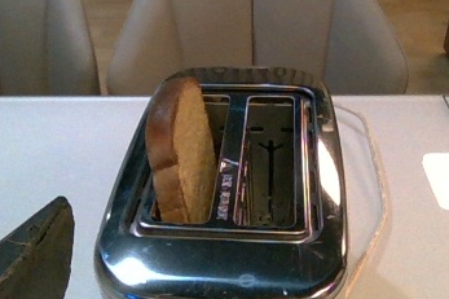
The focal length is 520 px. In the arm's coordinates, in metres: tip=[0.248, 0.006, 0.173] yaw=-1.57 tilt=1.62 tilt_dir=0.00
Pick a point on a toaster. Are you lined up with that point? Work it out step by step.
Toaster: at (230, 293)
Spot straight below the gripper: below the image
Error right in the image ≈ -0.018 m
Error up in the image ≈ 0.114 m
Image right, in the arm's axes = (cos(yaw), sin(yaw)) = (cos(-1.57), sin(-1.57)) = (0.001, -1.000)
Image up, in the arm's axes = (-sin(yaw), cos(yaw)) = (1.000, 0.001)
Move = error right × image right + error up × image up = -0.018 × (0.001, -1.000) + 0.114 × (1.000, 0.001) = (0.114, 0.018) m
New position = tip + move = (0.248, 0.006) + (0.114, 0.018) = (0.362, 0.024) m
Distance to move = √(0.114² + 0.018²) = 0.115 m
Lined up (within 0.02 m)? 0.115 ≥ 0.02, so no
